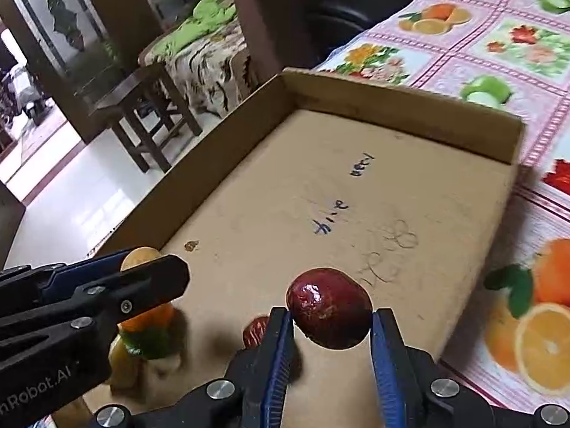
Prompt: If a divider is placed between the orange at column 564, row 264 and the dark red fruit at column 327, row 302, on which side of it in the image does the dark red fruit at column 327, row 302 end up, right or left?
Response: left

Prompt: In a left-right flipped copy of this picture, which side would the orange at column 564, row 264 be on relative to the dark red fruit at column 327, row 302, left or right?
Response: left

